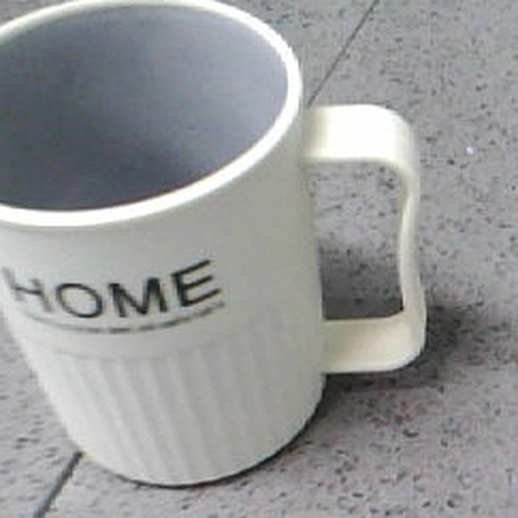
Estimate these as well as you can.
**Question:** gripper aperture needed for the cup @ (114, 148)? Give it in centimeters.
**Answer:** It's about 9.4 centimeters across.

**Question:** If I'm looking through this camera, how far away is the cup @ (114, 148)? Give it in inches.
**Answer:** 10.3 inches, roughly.

